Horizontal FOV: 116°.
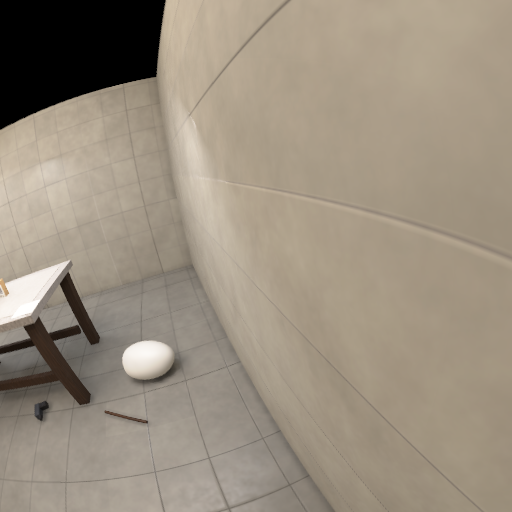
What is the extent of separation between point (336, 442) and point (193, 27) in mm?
1336

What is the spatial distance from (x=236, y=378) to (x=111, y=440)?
2.963 ft

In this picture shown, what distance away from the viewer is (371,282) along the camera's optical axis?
280mm

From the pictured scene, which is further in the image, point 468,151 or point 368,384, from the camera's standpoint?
point 368,384

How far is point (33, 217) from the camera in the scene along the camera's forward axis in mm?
2205

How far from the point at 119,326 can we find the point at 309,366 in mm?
2188

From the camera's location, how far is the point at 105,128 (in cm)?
227.8

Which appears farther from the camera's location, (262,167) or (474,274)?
(262,167)

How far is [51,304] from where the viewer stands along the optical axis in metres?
2.591

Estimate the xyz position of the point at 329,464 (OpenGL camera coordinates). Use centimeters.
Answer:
(22.5, -63.7, -56.2)

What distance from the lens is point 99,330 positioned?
2075 mm

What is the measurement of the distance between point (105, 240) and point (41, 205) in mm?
978

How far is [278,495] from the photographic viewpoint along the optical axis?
2.469 feet

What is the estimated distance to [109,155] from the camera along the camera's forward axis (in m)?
2.408

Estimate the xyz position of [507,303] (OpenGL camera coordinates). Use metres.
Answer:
(0.193, -0.036, -0.122)

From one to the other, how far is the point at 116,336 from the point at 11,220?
2134 millimetres

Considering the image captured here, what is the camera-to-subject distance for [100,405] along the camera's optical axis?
1.265 metres

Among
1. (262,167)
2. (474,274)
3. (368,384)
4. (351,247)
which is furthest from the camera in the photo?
(262,167)

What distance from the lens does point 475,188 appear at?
13.3cm

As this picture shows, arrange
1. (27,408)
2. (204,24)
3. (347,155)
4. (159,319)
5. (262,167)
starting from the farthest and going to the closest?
(159,319), (27,408), (204,24), (262,167), (347,155)

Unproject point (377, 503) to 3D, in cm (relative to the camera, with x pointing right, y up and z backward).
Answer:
(28.4, -57.8, -33.3)

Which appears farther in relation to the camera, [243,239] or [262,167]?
[243,239]

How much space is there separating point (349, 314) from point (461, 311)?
0.182 metres
